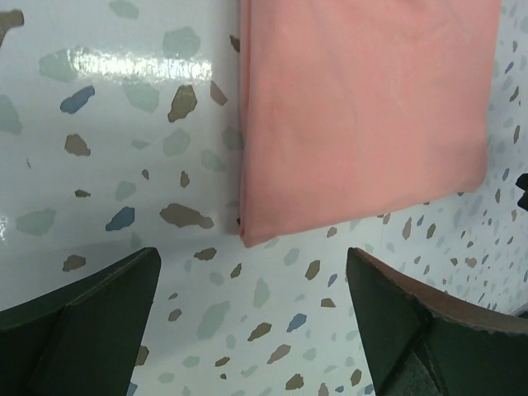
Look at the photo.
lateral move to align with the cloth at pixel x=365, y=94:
Right 70mm
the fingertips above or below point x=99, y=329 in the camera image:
Above
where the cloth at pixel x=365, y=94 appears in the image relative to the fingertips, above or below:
Above
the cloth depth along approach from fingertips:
105mm
